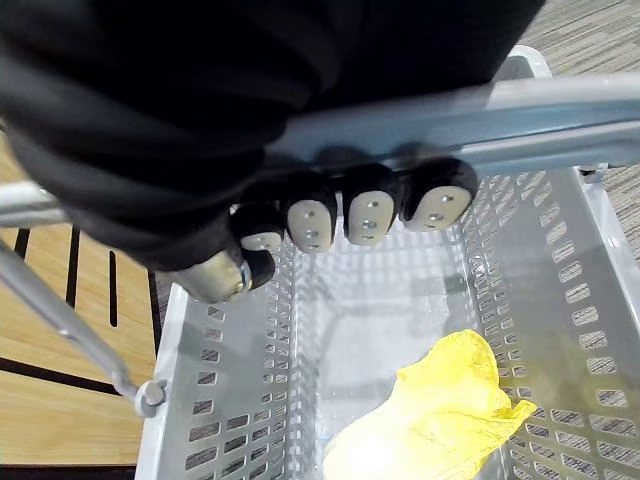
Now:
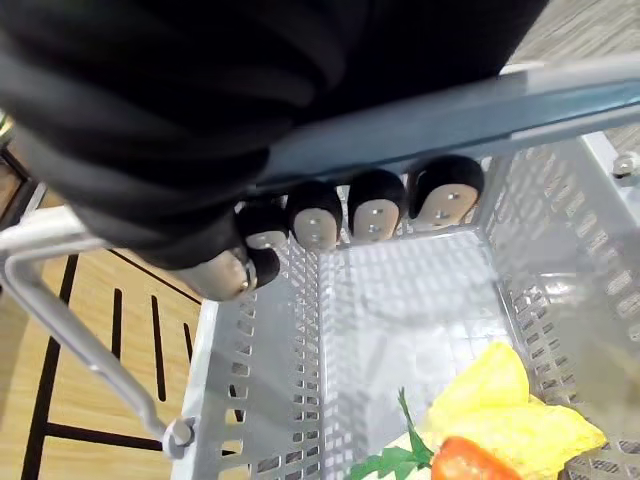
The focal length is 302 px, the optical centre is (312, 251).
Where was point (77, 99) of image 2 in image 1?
on the gripper
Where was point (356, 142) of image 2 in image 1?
moved
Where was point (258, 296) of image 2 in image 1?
hidden
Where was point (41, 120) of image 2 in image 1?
on the gripper
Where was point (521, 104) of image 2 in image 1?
on the gripper
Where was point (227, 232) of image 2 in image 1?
on the gripper
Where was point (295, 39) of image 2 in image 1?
on the gripper
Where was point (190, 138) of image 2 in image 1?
on the gripper
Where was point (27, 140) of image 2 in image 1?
on the gripper
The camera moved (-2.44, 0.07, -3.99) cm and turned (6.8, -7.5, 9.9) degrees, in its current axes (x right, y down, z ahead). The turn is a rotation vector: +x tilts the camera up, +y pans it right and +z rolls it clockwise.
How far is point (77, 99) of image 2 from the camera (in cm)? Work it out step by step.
In image 1: it moves with the camera, so can't triangulate
Estimated depth ≈ 4.3 cm
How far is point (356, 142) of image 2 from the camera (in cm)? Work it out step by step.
In image 1: it moved, so can't triangulate
Estimated depth ≈ 7.8 cm
